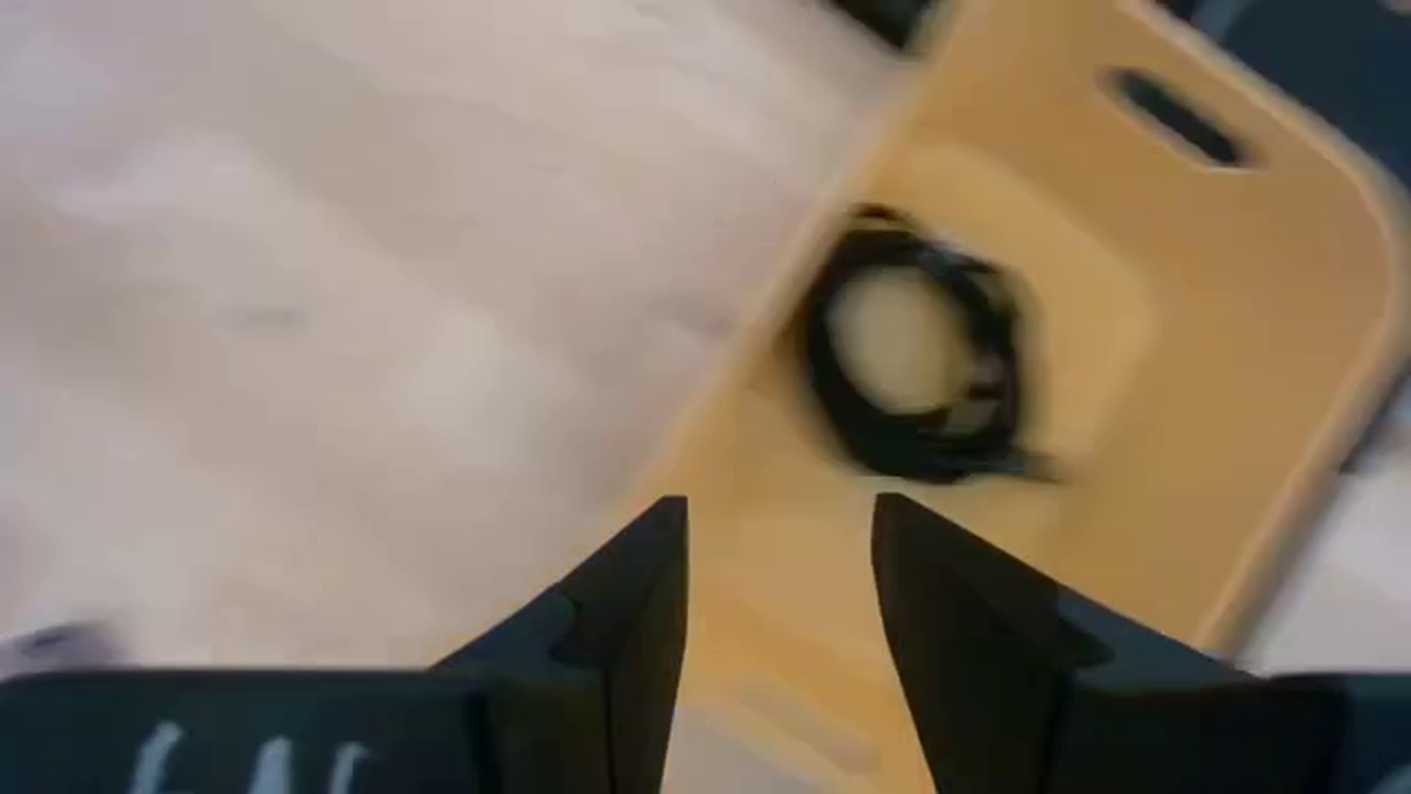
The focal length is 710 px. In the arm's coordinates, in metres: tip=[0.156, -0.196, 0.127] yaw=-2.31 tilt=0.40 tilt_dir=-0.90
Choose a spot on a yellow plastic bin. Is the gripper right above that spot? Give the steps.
Yellow plastic bin: at (1213, 276)
Going straight down, the gripper lands at: (713, 468)
Error right in the picture: about 0.153 m
Error up in the picture: about 0.061 m
Picture right, in the arm's axes = (cos(yaw), sin(yaw)) = (cos(-2.31), sin(-2.31)) = (-0.674, -0.739)
Picture up, in the arm's axes = (-sin(yaw), cos(yaw)) = (0.739, -0.674)
Move = error right * picture right + error up * picture up = 0.153 * (-0.674, -0.739) + 0.061 * (0.739, -0.674) = (-0.058, -0.154) m
New position = tip + move = (0.156, -0.196) + (-0.058, -0.154) = (0.098, -0.350) m
Distance to move = sqrt((-0.058)^2 + (-0.154)^2) = 0.165 m
Lined up (within 0.02 m)? 0.165 >= 0.02, so no
